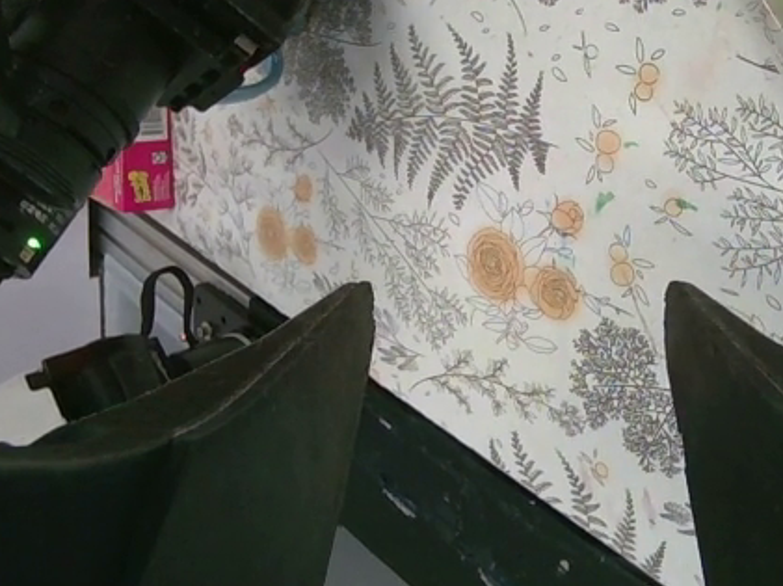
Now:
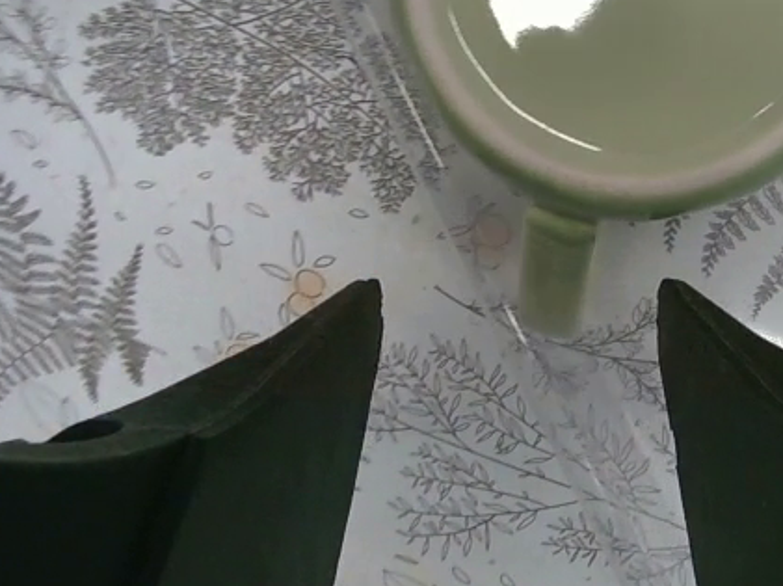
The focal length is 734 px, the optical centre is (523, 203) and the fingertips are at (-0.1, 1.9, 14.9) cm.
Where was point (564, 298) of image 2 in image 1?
out of view
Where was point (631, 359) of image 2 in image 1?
out of view
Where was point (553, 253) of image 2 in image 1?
out of view
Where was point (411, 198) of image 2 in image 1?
out of view
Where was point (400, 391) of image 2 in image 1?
[716, 146]
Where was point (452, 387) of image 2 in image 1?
[755, 136]
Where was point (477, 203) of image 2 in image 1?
out of view
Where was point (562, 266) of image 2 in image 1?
out of view
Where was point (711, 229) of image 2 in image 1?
out of view
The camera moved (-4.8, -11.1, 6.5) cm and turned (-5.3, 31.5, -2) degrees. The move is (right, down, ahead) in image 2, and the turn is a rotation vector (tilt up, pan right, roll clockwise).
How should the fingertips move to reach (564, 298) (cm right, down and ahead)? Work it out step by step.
In image 1: out of view, so can't triangulate
Depth ≈ 14.7 cm
Right of the camera = (x − centre x) × depth ÷ focal length = (564 − 523) × 14.7 ÷ 734 = 0.8 cm
Down from the camera = (y − centre y) × depth ÷ focal length = (298 − 203) × 14.7 ÷ 734 = 1.9 cm
Offset = (right, down, depth) − fingertips = (0.8, 1.9, 14.7) − (-0.1, 1.9, 14.9) = (0.9, 0.0, -0.2) cm
Between the fingers? yes
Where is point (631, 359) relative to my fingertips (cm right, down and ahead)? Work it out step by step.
In image 1: out of view, so can't triangulate
Depth ≈ 21.5 cm
Right of the camera = (x − centre x) × depth ÷ focal length = (631 − 523) × 21.5 ÷ 734 = 3.2 cm
Down from the camera = (y − centre y) × depth ÷ focal length = (359 − 203) × 21.5 ÷ 734 = 4.6 cm
Offset = (right, down, depth) − fingertips = (3.2, 4.6, 21.5) − (-0.1, 1.9, 14.9) = (3.3, 2.7, 6.6) cm
Between the fingers? no
